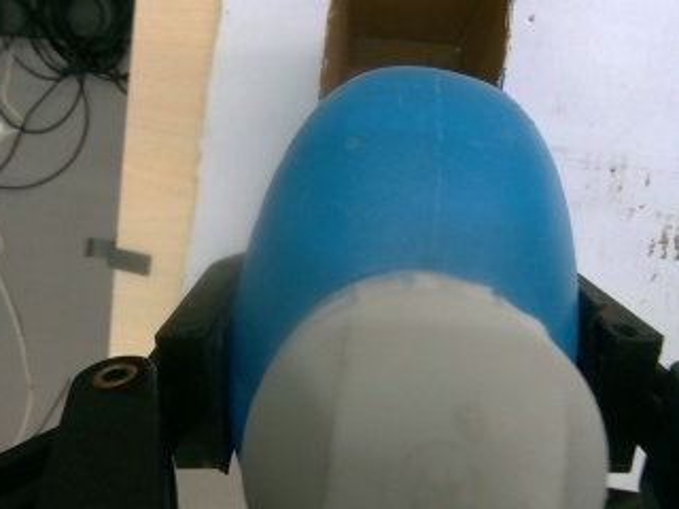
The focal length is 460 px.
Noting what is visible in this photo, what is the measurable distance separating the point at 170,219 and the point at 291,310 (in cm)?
42.1

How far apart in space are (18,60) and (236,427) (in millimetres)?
1370

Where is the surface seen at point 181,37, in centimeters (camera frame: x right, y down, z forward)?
(-15.1, -20.8, 43.8)

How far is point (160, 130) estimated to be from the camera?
45.0cm

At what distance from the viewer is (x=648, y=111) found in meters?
0.397

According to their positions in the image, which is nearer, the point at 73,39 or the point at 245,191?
the point at 245,191

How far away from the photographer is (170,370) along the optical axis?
0.242 ft

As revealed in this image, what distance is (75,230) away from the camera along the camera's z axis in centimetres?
114.1

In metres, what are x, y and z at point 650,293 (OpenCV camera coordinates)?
(0.281, 0.036, 0.414)

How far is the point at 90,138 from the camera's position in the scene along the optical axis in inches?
43.81

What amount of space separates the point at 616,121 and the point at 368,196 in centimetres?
42.0

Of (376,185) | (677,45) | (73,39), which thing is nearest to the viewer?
(376,185)

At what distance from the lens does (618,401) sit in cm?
7.6

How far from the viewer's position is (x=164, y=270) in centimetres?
46.4

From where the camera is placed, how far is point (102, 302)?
115.4cm

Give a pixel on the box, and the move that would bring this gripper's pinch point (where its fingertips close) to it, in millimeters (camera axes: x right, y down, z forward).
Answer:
(414, 43), offset (55, -190, 284)

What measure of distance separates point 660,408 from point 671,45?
0.445 metres

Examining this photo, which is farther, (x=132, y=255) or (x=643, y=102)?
(x=132, y=255)

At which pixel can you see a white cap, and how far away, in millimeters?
[421,414], 53 millimeters
